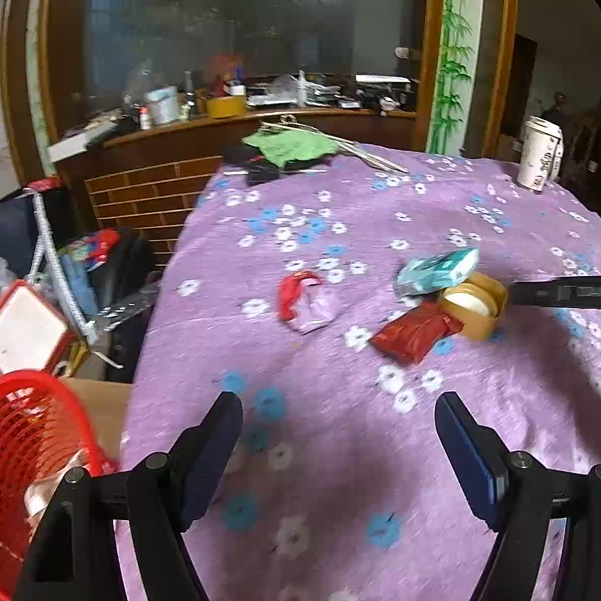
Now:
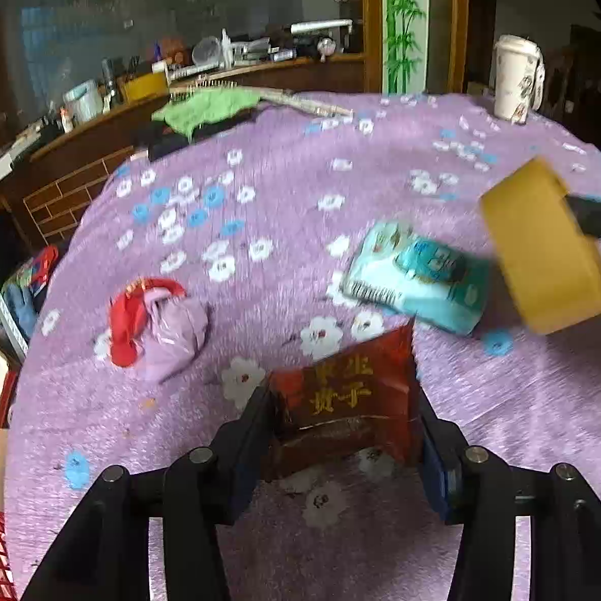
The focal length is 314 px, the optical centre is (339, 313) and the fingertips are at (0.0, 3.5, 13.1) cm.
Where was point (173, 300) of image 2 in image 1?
[321, 286]
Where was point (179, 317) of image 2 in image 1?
[329, 296]
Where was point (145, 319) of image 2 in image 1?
[298, 295]
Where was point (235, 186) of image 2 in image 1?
[330, 220]
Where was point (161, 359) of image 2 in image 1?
[313, 319]
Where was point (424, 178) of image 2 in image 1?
[458, 235]
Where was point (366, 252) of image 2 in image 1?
[423, 279]
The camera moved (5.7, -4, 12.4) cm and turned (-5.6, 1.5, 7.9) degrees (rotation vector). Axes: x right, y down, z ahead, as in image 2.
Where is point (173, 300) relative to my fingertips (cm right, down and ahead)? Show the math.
In image 1: (321, 286)
Lens distortion: too large to triangulate
Estimated depth ≈ 14.4 cm
Right of the camera ≈ -8.4 cm
Down from the camera ≈ -0.7 cm
From the fingertips = (right, down, depth) - fingertips = (-8.4, -0.7, 14.4) - (0.0, 3.5, 13.1) = (-8.4, -4.2, 1.3) cm
Between the fingers? no
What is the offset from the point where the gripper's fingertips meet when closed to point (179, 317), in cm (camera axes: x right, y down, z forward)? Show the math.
In image 1: (329, 296)
Lens distortion: too large to triangulate
Estimated depth ≈ 14.0 cm
Right of the camera ≈ -7.9 cm
Down from the camera ≈ 0.2 cm
From the fingertips = (right, down, depth) - fingertips = (-7.9, 0.2, 14.0) - (0.0, 3.5, 13.1) = (-7.9, -3.3, 0.9) cm
Between the fingers? no
